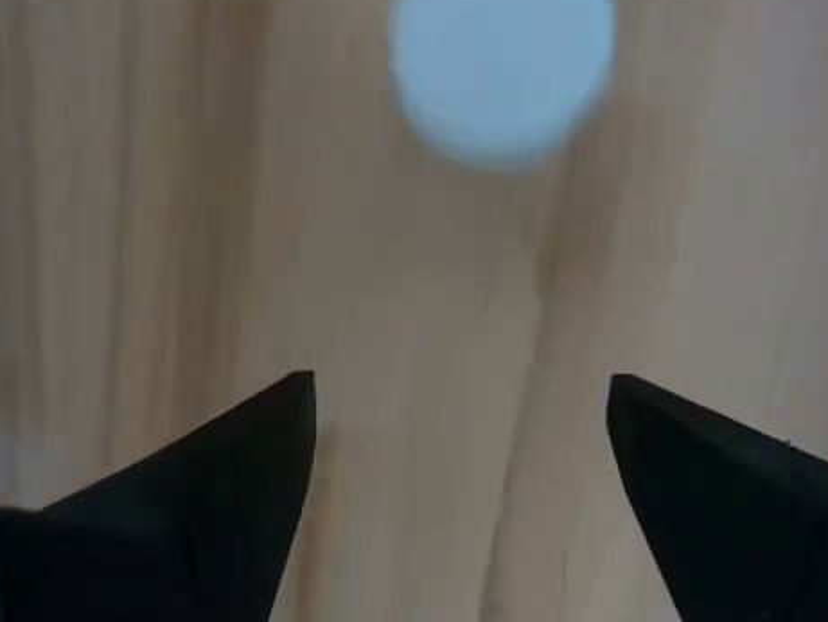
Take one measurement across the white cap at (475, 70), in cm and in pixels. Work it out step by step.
True size ≈ 4.0 cm
Edge pixels: (392, 70), (607, 70)
Apparent size = 607 − 392 = 215 px
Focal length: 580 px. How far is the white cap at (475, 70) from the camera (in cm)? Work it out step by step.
Depth = focal length × true size / apparent size = 580 × 4.0 / 215 = 10.8 cm
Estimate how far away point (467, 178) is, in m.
0.204
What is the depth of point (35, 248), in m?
0.217
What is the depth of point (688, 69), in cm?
19.2
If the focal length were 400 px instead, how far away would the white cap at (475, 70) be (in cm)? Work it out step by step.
Depth = focal length × true size / apparent size = 400 × 4.0 / 215 = 7.4 cm
